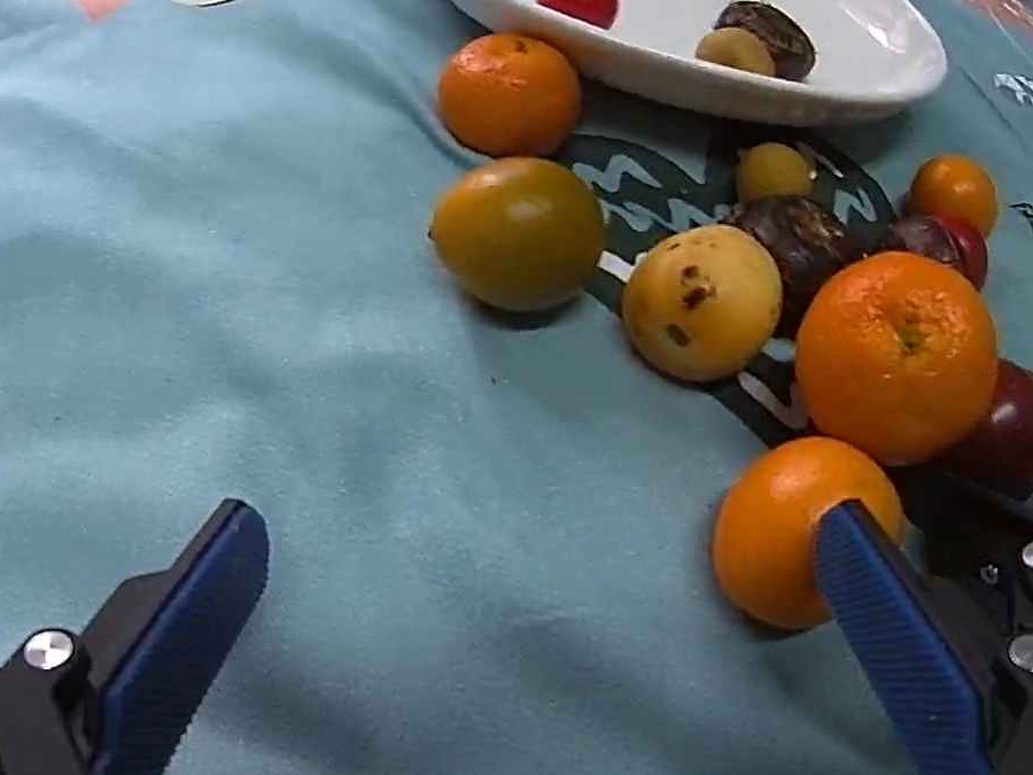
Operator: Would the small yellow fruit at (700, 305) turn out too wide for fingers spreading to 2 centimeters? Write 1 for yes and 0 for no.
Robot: 1
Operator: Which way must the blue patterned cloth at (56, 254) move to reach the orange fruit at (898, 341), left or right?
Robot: right
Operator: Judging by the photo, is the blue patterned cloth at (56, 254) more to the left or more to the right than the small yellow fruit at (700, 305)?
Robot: left
